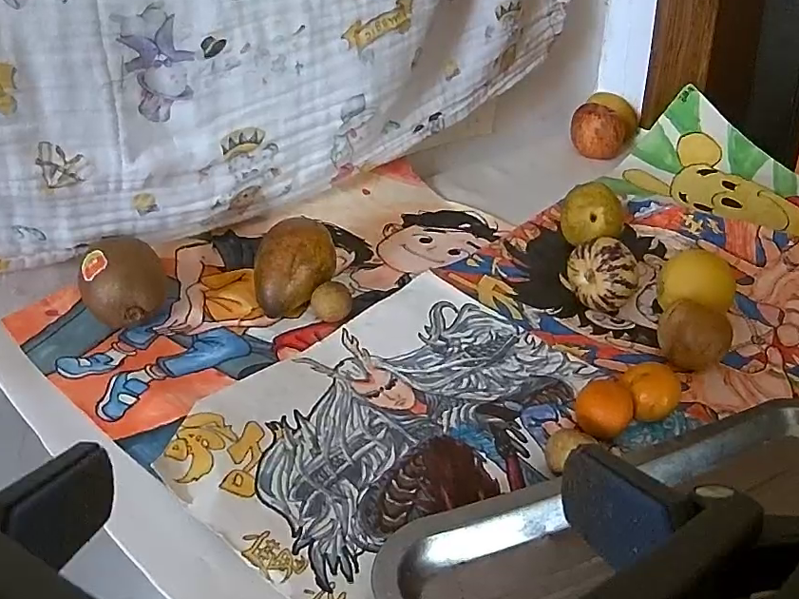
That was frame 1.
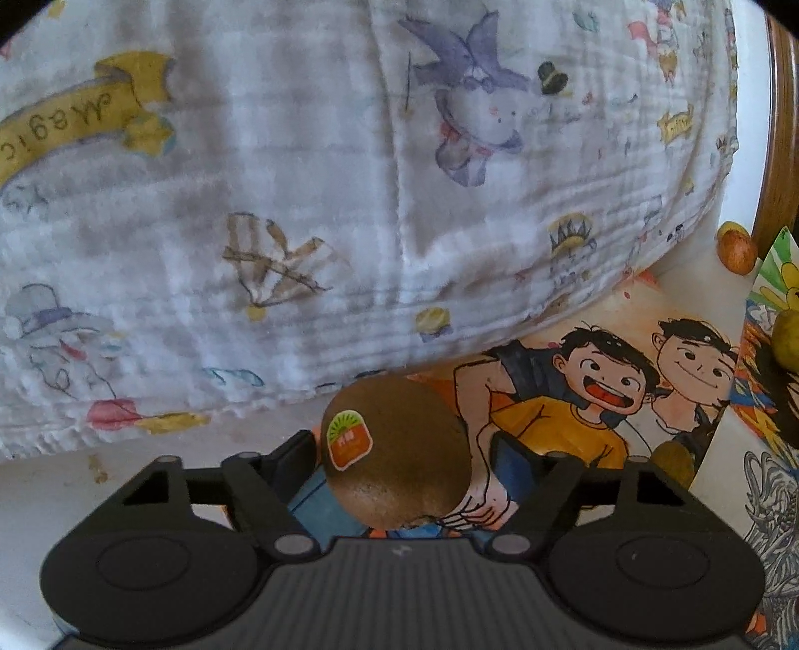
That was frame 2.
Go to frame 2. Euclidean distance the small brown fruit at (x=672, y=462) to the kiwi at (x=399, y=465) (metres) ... 0.133
